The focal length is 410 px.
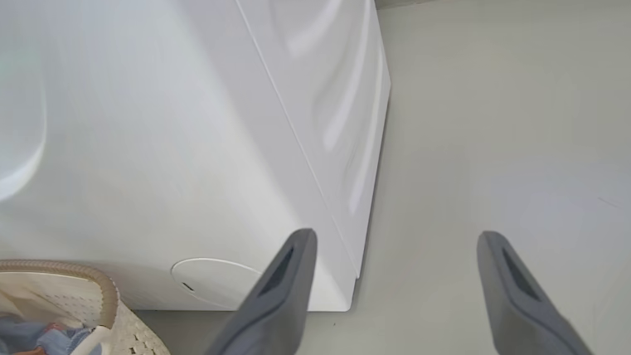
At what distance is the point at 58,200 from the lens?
34.3cm

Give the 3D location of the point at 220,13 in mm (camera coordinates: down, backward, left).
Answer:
(-87, -225, 49)

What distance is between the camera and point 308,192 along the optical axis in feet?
1.058

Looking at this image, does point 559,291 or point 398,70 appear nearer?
point 559,291

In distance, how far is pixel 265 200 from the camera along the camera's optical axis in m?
0.290

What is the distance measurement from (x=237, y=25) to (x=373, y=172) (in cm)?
32.2

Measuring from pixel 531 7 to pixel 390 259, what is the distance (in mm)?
602

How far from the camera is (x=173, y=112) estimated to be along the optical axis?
246 mm

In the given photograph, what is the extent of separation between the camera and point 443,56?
70.5 cm

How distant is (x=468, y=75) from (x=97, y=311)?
0.596 metres

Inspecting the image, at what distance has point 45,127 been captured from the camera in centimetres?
28.2

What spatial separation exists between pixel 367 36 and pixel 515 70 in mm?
270

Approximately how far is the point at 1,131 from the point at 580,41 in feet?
2.461

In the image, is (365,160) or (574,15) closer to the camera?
(365,160)

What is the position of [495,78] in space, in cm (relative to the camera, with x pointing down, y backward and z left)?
(-16.1, -62.1, -29.1)

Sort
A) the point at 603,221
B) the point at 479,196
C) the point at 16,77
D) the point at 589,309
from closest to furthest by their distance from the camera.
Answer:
the point at 16,77 → the point at 589,309 → the point at 603,221 → the point at 479,196

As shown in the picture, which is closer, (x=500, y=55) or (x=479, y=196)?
(x=479, y=196)

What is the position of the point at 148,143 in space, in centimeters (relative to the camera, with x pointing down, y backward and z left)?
(-2.1, -27.0, 10.1)

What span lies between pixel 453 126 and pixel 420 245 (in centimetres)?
21.0

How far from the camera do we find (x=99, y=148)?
0.284 metres

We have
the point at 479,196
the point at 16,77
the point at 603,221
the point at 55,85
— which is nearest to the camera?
the point at 55,85

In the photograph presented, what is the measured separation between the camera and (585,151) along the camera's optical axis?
46.5cm

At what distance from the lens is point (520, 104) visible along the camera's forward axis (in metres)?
0.559
